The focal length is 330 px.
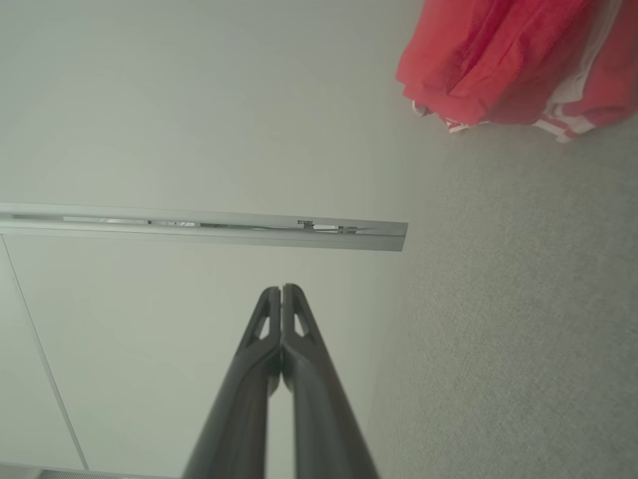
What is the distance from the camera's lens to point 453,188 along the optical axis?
0.320 m

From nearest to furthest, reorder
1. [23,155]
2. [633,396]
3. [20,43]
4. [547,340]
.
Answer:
1. [633,396]
2. [547,340]
3. [20,43]
4. [23,155]

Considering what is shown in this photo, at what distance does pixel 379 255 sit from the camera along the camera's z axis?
2.625 ft

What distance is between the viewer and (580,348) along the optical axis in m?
0.166

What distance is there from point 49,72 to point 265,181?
0.470m

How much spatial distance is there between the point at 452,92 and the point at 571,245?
0.107 metres

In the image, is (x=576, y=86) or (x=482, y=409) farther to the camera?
(x=482, y=409)

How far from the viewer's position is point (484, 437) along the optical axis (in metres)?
0.223

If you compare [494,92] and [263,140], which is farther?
[263,140]

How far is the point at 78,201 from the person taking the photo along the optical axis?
685 millimetres

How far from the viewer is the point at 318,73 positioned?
0.657m

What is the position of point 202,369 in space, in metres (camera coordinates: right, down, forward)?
(-0.327, 0.365, 0.866)

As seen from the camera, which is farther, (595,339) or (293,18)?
(293,18)

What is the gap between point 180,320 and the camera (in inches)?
32.04

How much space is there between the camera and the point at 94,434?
923 millimetres

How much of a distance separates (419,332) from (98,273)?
0.765 metres

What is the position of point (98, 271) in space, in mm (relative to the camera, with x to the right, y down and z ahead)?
(-548, 76, 751)

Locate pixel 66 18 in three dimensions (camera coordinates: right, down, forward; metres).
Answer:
(-0.450, -0.399, 0.552)

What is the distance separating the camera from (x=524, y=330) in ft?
0.663

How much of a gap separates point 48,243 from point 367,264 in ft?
2.537

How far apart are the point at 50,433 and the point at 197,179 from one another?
0.974 m

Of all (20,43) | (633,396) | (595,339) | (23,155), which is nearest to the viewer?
(633,396)

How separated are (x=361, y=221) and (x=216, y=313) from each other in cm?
42.9
